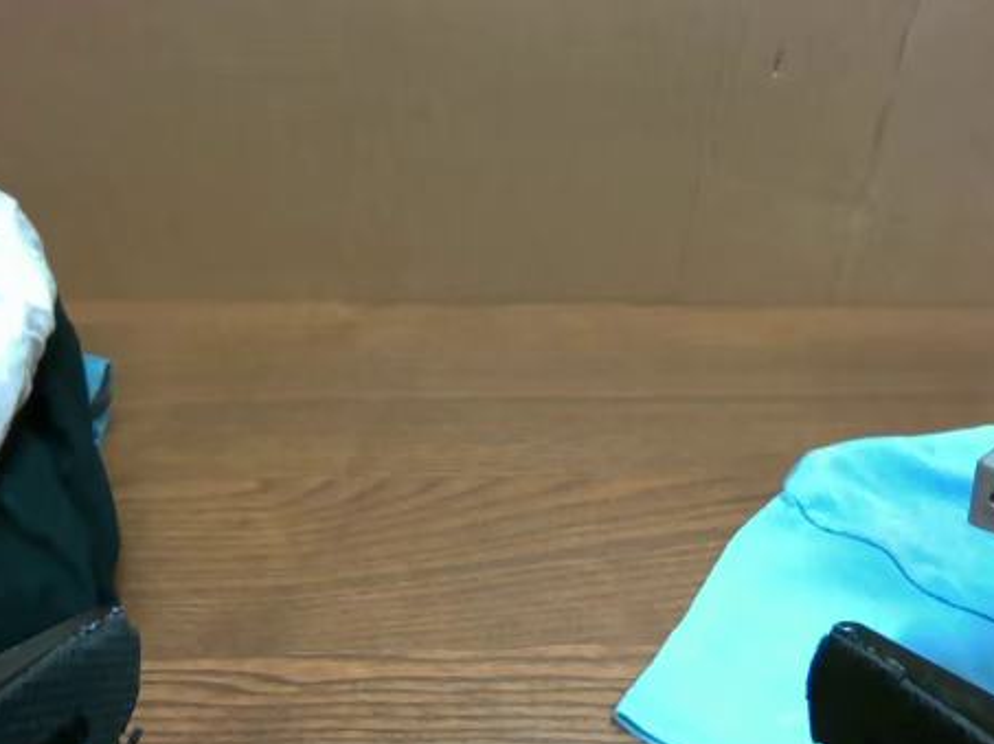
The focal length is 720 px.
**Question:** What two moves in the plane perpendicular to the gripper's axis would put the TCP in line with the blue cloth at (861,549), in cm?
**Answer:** Right 19.3 cm / down 15.6 cm

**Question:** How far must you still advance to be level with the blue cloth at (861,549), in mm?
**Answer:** 219 mm

